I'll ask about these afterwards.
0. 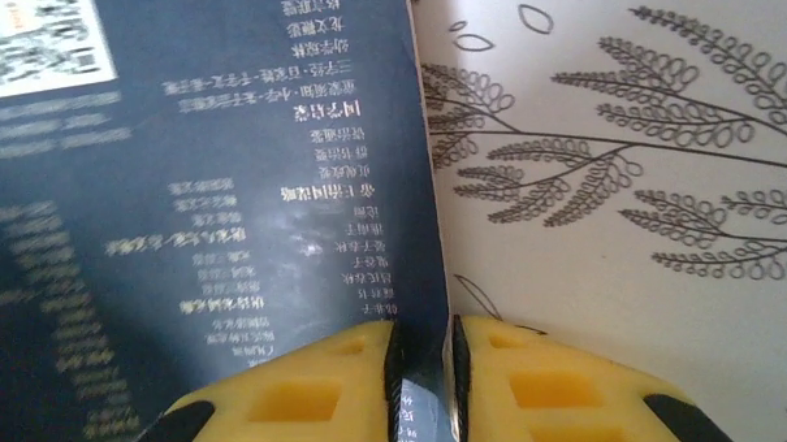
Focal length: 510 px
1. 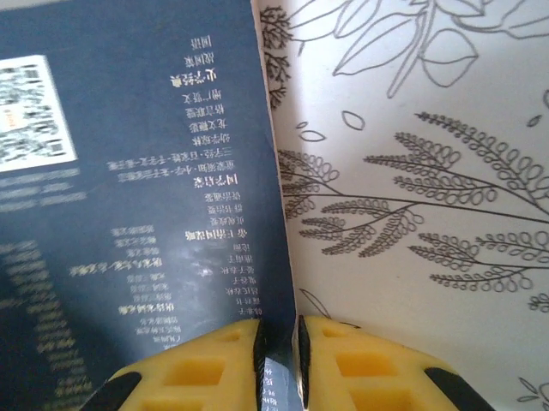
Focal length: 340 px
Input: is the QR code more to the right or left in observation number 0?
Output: left
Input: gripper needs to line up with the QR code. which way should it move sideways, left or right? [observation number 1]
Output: left
